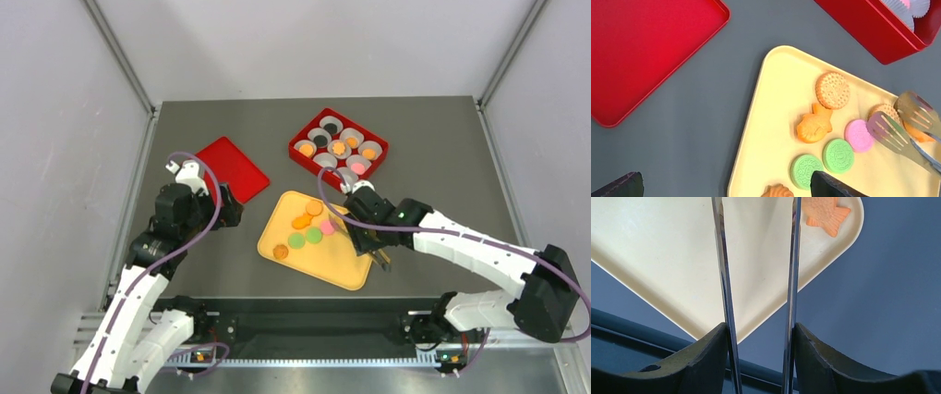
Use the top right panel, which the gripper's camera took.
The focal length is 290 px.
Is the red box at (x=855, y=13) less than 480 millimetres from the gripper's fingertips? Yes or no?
Yes.

